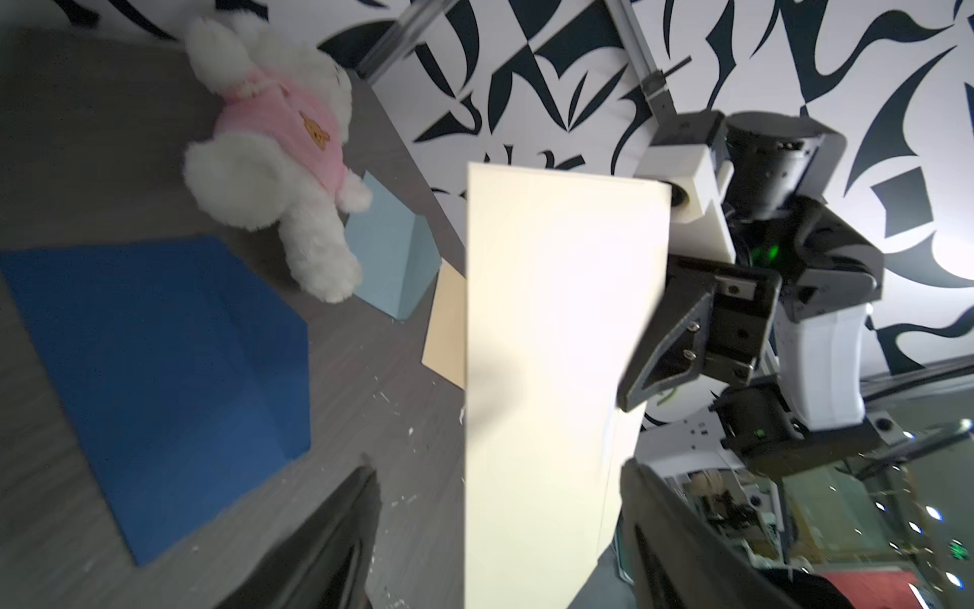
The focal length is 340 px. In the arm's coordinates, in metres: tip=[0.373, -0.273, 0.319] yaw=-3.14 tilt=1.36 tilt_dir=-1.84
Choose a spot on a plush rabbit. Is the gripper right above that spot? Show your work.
Plush rabbit: at (274, 158)
Going straight down, the gripper lands at: (146, 575)
Error right in the image ≈ -0.091 m (measured in the arm's xy plane; from this camera angle, the point appears right of the landing spot)
Error up in the image ≈ 0.250 m
Image right, in the arm's axes = (cos(yaw), sin(yaw)) = (cos(-3.14), sin(-3.14)) = (-1.000, -0.002)
Image up, in the arm's axes = (-sin(yaw), cos(yaw)) = (0.002, -1.000)
Move = error right × image right + error up × image up = -0.091 × (-1.000, -0.002) + 0.250 × (0.002, -1.000) = (0.091, -0.250) m
New position = tip + move = (0.373, -0.273) + (0.091, -0.250) = (0.464, -0.523) m
Length of the move = √(0.091² + (-0.250)²) = 0.266 m
Lined up (within 0.02 m)? 0.266 ≥ 0.02, so no
